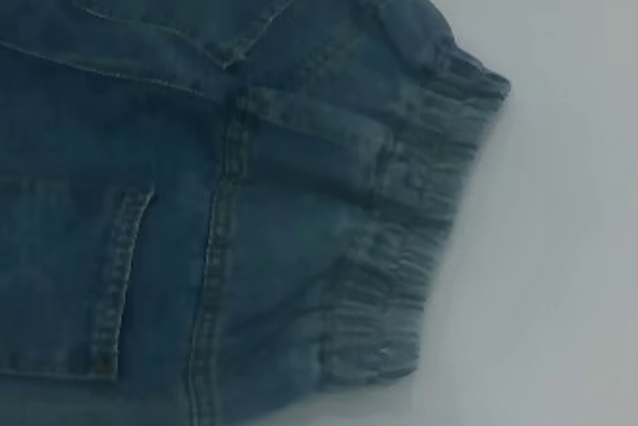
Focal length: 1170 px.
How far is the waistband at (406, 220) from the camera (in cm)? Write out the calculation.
Physical size ≈ 4.0 cm
Edge pixels: (370, 209), (447, 234)
Size in the image = √((447 − 370)² + (234 − 209)²) = 81 px
Distance = focal length × physical size / size in the image = 1170 × 4.0 / 81 = 57.8 cm
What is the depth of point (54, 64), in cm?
61.8
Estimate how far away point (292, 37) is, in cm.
65.0
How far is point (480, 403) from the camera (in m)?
0.54
